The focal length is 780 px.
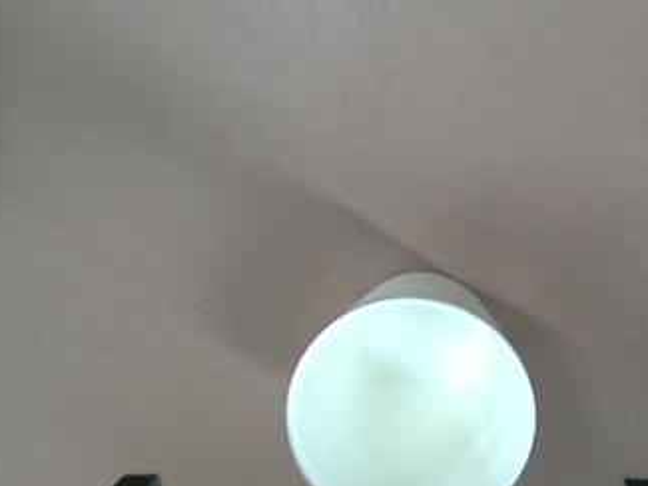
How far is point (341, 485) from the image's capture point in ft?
0.814

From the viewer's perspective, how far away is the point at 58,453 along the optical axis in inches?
13.98

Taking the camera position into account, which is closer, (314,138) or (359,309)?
(359,309)

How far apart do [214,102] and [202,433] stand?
0.140 metres

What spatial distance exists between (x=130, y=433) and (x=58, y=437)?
1.25 inches

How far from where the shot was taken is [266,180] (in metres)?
0.317

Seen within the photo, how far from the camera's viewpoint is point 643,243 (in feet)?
0.973

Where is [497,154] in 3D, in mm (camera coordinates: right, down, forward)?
(69, -35, 300)

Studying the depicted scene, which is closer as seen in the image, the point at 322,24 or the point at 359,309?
the point at 359,309

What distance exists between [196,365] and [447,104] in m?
0.151

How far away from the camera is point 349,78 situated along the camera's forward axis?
304 millimetres

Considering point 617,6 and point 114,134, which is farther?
point 114,134

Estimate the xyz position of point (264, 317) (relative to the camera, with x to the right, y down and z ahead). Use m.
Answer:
(-0.024, 0.031, 0.328)

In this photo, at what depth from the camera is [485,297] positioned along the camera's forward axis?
1.020 ft

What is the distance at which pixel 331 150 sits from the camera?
0.311 m

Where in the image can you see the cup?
(411, 413)

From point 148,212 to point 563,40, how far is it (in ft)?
0.589

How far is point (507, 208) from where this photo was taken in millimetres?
303
